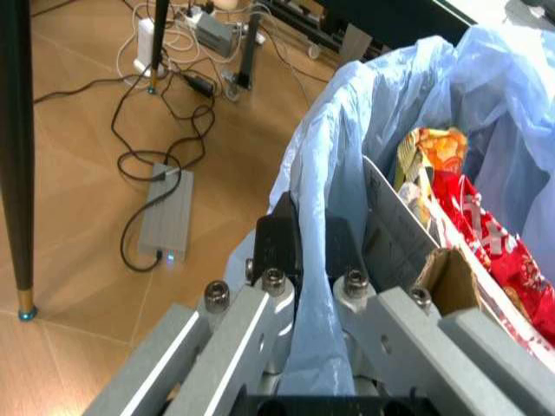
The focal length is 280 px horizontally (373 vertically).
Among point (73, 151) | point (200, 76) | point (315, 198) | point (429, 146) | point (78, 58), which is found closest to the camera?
point (315, 198)

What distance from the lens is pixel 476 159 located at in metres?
0.174

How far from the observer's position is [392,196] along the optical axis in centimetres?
12.8

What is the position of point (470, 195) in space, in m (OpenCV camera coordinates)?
(0.104, -0.005, 0.148)

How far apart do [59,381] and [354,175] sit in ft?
2.466

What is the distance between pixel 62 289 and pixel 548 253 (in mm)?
875

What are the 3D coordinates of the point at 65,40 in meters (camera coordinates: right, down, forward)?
(-0.826, -0.492, 1.099)

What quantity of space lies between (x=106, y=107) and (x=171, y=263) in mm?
539

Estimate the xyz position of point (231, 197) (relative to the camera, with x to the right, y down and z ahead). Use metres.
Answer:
(-0.164, -0.028, 1.045)

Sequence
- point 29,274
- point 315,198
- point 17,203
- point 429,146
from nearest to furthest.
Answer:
point 315,198
point 429,146
point 17,203
point 29,274

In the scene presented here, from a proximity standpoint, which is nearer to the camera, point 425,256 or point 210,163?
point 425,256

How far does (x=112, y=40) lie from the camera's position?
120.5 cm

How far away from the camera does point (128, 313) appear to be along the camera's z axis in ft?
2.369

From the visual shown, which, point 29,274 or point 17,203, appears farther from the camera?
point 29,274

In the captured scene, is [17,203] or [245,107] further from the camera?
[245,107]

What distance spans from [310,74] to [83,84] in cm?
122.7

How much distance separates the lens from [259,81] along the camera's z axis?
1.510 m

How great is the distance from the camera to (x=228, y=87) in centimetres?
128.2

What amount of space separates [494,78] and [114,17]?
5.080 ft

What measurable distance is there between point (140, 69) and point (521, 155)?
1293 mm

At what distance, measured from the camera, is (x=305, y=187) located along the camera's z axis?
0.107 meters

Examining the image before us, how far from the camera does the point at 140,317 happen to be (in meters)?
0.729

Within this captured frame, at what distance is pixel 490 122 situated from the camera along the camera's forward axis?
0.161m
